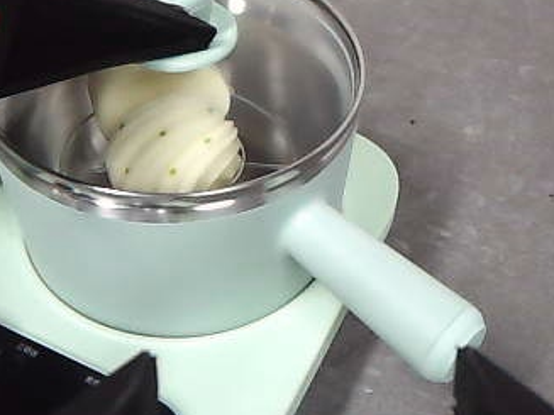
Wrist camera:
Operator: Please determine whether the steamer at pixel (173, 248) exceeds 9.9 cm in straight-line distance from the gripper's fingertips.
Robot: Yep.
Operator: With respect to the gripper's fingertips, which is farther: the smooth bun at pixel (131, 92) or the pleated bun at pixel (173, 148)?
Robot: The smooth bun.
